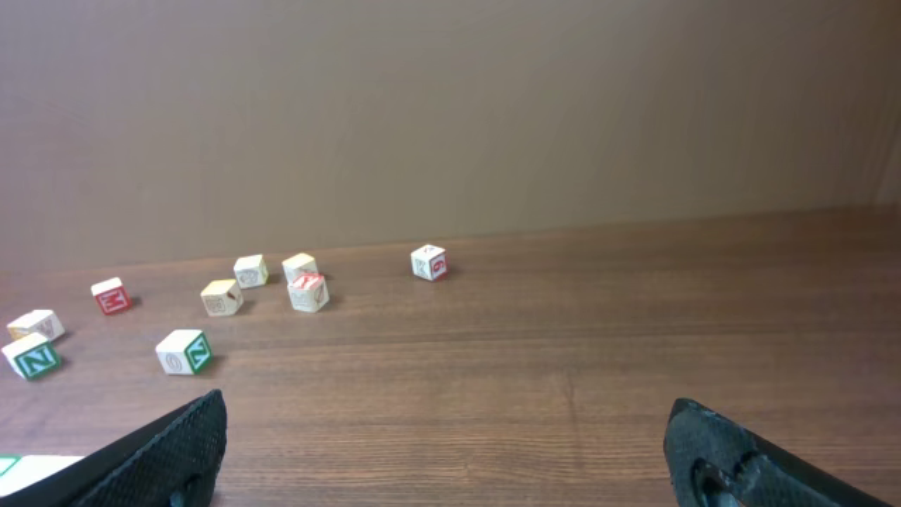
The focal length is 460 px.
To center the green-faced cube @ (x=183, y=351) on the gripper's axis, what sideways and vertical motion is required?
23.7 cm to the left / 17.8 cm down
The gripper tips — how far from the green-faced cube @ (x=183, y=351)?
approximately 39.4 cm
